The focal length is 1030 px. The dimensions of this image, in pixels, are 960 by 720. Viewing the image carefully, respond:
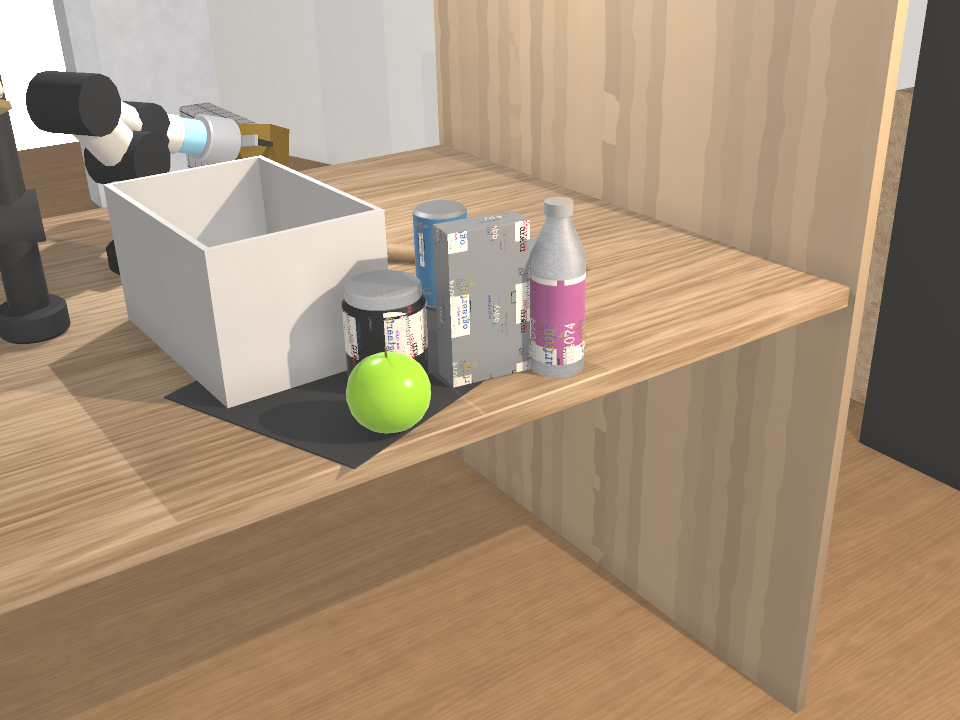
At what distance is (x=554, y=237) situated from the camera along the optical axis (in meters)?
1.045

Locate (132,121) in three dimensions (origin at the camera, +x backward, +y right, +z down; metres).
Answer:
(-1.411, -0.477, -0.327)

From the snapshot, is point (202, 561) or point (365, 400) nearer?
point (365, 400)

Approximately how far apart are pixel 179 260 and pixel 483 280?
0.310 metres

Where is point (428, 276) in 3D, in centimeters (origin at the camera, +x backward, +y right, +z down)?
(-125.6, -6.3, -10.2)

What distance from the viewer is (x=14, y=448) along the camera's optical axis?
99.3 cm

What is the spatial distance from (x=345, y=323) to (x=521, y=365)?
19.5 cm

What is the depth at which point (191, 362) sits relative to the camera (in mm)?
1111

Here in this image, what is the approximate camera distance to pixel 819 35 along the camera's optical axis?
1.251 meters

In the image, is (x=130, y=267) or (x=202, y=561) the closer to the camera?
(x=130, y=267)

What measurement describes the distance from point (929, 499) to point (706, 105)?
1.139 metres

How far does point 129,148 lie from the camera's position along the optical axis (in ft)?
4.397

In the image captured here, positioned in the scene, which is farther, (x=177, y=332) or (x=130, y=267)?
(x=130, y=267)

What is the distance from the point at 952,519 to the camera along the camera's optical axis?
2.073 metres

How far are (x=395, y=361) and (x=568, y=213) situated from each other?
0.774ft

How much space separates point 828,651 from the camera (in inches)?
68.42

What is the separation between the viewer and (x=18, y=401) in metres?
1.082

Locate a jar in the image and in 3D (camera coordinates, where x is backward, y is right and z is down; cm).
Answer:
(384,317), at (-102.6, -9.5, -4.2)
